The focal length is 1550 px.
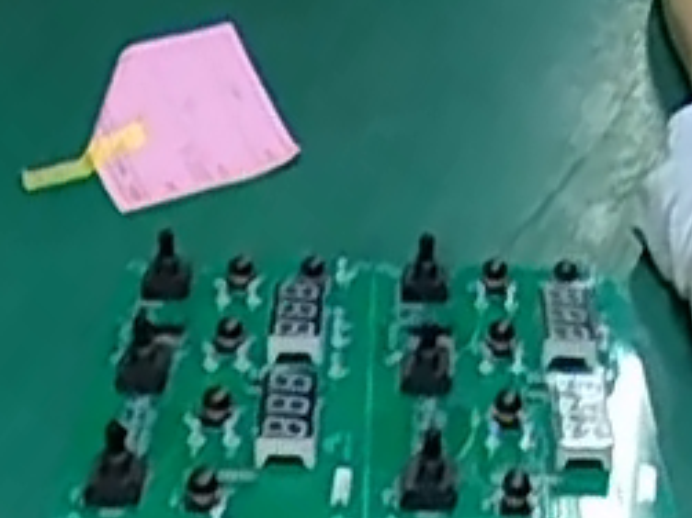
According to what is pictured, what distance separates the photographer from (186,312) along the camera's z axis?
1.985 ft

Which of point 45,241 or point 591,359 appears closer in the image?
point 591,359

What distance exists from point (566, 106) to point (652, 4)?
0.091 meters

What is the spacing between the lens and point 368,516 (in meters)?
0.511

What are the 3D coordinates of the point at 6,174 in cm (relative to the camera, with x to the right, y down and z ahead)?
(-15.2, -3.8, 70.8)

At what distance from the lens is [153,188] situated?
69.7cm

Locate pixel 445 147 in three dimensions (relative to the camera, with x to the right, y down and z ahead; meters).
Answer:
(0.047, -0.053, 0.737)

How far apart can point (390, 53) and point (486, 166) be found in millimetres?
81

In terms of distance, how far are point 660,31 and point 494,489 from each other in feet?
1.162

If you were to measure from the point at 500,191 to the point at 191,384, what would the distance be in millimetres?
221

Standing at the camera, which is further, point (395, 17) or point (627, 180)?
point (395, 17)

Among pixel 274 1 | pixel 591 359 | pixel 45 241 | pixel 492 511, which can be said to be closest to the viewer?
pixel 492 511

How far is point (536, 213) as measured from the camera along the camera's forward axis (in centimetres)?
73.1

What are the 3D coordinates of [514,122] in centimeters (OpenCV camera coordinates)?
(8.1, -6.5, 74.0)

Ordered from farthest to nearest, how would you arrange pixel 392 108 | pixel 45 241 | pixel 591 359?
pixel 392 108, pixel 45 241, pixel 591 359

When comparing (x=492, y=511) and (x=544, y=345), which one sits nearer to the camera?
(x=492, y=511)

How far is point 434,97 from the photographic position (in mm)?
746

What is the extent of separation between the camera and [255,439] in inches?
20.92

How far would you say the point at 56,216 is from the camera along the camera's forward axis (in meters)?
0.684

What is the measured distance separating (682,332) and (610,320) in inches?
1.12

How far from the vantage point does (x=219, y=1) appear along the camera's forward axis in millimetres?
851

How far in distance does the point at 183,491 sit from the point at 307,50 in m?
0.335

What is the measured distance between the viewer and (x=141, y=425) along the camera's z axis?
553 mm
